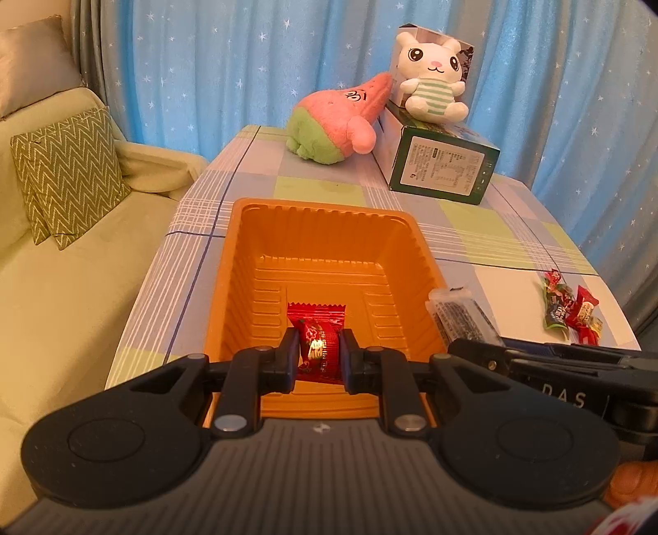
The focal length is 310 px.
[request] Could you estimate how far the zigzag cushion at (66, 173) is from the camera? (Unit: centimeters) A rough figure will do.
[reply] 70
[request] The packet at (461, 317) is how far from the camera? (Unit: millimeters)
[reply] 190
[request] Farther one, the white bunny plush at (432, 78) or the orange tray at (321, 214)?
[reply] white bunny plush
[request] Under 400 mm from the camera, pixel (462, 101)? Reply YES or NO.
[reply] NO.
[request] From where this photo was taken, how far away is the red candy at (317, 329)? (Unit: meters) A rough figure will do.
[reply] 0.15
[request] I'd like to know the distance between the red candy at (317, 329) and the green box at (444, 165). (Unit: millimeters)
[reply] 476
